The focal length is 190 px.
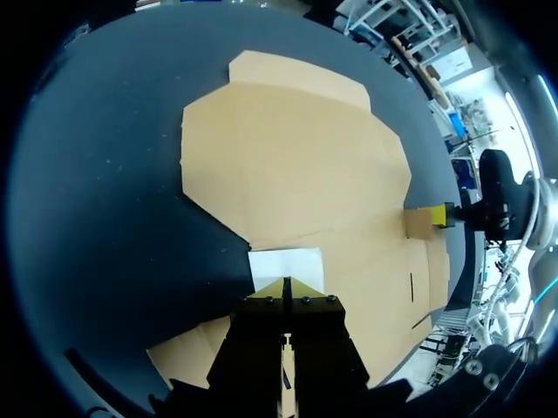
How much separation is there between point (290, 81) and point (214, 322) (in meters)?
0.222

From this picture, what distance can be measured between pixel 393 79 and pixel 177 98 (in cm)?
49.8

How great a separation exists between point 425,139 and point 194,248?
1.580 feet

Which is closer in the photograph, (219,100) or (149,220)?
(149,220)

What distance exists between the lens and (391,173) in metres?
0.200

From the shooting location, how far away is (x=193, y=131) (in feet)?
0.352

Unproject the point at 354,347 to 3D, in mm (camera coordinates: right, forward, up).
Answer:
(27, 56, -54)

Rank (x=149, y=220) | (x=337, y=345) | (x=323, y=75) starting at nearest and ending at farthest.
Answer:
(x=337, y=345) → (x=149, y=220) → (x=323, y=75)

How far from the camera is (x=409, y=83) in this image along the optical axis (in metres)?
0.405

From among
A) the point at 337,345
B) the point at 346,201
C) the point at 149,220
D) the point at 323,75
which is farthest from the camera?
the point at 323,75

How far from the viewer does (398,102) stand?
0.281 metres

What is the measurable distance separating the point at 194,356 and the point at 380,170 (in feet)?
0.813

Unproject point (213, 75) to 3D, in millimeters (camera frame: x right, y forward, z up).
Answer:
(-66, 119, 126)

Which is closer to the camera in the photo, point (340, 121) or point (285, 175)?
point (285, 175)

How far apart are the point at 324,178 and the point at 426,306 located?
0.283 m

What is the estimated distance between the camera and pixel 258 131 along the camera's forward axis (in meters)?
0.130

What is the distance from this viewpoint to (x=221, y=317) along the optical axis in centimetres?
9.9

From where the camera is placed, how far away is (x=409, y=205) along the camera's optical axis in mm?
211

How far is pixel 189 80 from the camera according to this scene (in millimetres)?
109

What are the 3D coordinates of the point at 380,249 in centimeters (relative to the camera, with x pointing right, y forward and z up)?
(9.6, 17.0, -3.5)

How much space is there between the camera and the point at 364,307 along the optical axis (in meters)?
0.151

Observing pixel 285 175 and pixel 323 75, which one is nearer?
pixel 285 175

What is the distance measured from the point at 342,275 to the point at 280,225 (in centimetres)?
6.9
